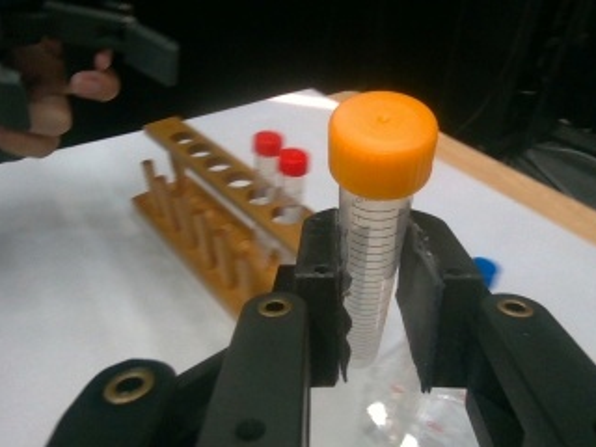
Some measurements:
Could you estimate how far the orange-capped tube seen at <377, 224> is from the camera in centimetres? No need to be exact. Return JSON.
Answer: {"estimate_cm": 7}
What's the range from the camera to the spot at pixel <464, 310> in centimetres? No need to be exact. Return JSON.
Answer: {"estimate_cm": 7}
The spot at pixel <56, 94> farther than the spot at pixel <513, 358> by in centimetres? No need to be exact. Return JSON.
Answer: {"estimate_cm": 21}
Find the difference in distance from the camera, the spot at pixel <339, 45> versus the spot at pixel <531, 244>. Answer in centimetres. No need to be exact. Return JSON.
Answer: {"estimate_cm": 119}
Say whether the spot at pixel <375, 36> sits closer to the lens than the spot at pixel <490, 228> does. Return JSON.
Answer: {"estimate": false}
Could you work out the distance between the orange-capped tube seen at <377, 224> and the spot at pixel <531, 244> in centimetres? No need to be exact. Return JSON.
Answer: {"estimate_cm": 38}
